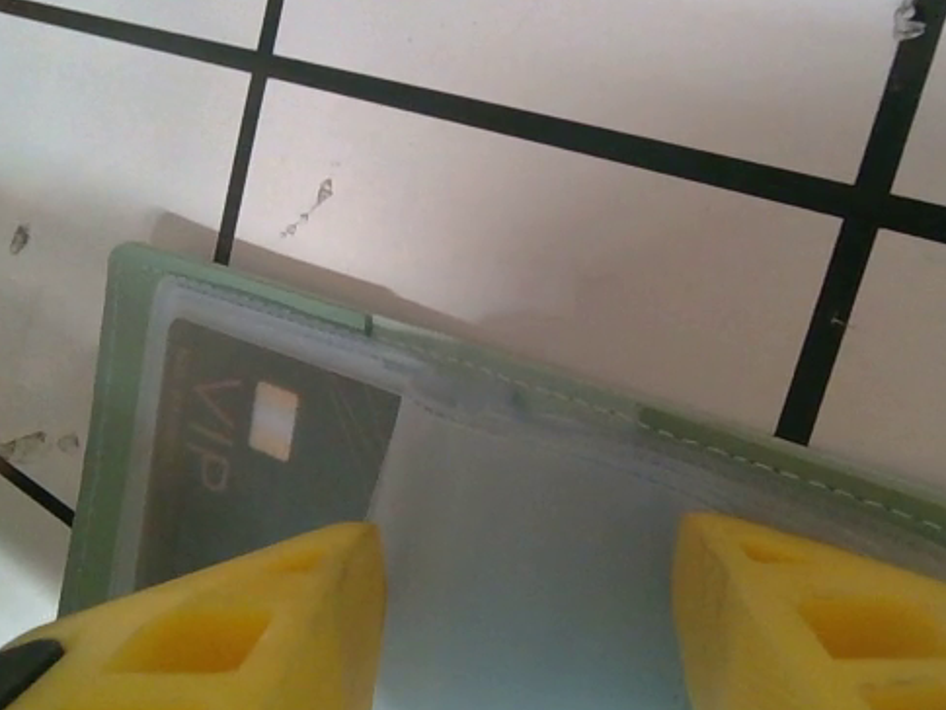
What is the forward (approach-axis) distance from the jaw tips to the black VIP credit card, in centimetres? Leave out the unit.
3.1
Which direction and how far sideways to align the fingertips with the black VIP credit card, in centimetres?
left by 4.1
